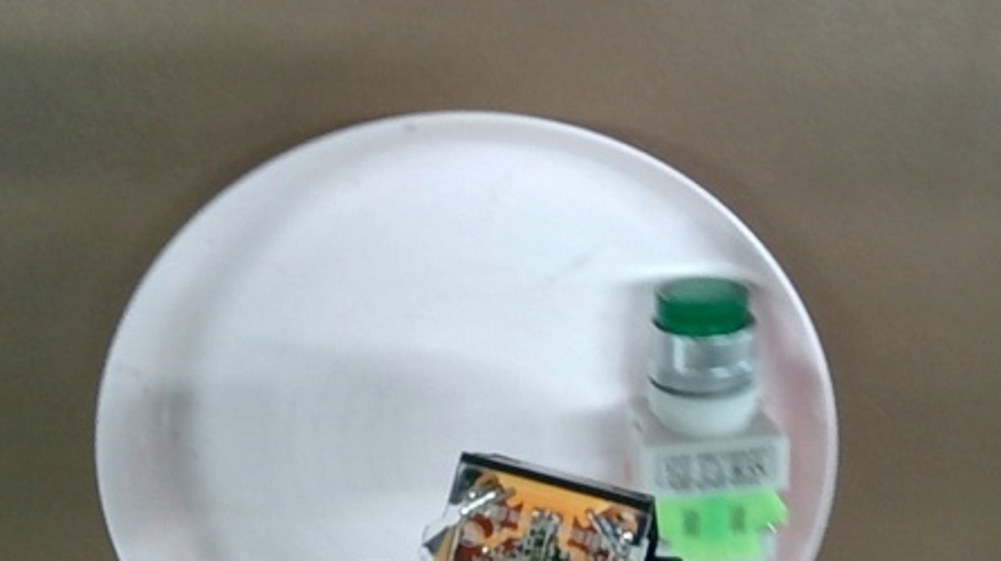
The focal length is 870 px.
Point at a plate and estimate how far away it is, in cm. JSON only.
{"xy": [344, 360], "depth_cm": 22.4}
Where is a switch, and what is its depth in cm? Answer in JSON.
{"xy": [533, 548], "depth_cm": 14.4}
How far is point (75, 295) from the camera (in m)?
0.217
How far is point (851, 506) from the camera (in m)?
0.251
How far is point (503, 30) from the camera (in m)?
0.207
